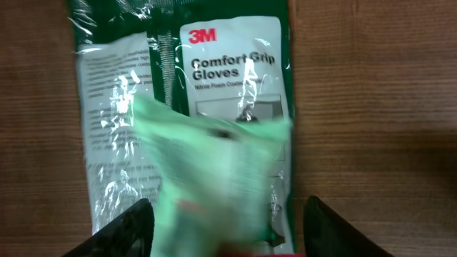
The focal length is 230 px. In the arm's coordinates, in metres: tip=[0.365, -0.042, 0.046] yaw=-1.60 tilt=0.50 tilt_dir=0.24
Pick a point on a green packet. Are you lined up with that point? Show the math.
Green packet: pixel (191, 53)
Where the gripper would land: (234, 194)
Gap right in the image ≈ -0.031 m
Gap up in the image ≈ 0.083 m
Image right, in the arm's axes = (cos(yaw), sin(yaw)) = (cos(-1.60), sin(-1.60)) = (-0.029, -1.000)
Image up, in the arm's axes = (-sin(yaw), cos(yaw)) = (1.000, -0.029)
Move = gap right · image right + gap up · image up = -0.031 · (-0.029, -1.000) + 0.083 · (1.000, -0.029) = (0.084, 0.029) m
New position = tip + move = (0.365, -0.042) + (0.084, 0.029) = (0.449, -0.013) m
Distance to move = √(0.084² + 0.029²) = 0.089 m
Lined up (within 0.02 m)? 0.089 ≥ 0.02, so no
